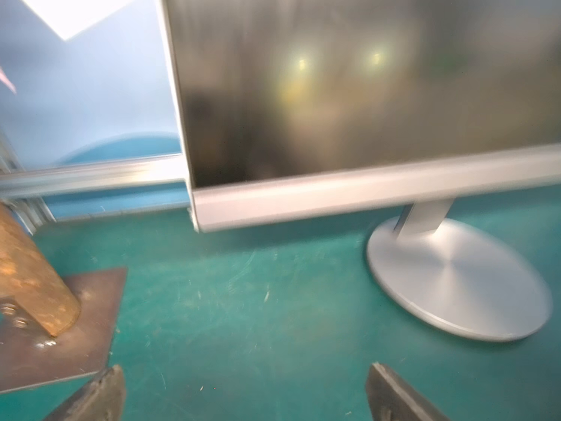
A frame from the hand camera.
As far as I can tell, pixel <270, 127> is 11 cm from the camera.
The depth gap between pixel <181, 13> and the farther pixel <297, 202> is 4 cm.
The photo places pixel <57, 282> at a depth of 24 cm.
The z-distance from the camera to pixel <399, 314> is 30 cm.
Measured point to point, pixel <270, 127> and pixel <53, 289> are 28 cm apart.
The distance from the camera to pixel <192, 309> is 29 cm.
Pixel <53, 289> appears at a camera distance of 23 cm.
